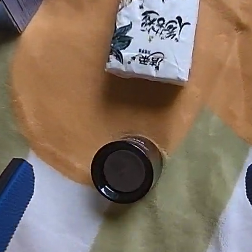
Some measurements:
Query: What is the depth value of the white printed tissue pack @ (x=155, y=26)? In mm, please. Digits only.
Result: 157
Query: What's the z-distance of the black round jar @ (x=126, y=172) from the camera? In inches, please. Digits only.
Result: 6.0
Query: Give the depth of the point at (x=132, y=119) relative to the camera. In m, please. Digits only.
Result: 0.181
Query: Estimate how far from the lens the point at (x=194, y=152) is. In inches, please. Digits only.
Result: 6.7
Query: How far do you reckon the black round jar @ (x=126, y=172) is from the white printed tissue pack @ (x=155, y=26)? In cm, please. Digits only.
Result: 8.3
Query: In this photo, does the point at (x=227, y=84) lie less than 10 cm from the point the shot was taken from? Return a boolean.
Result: false
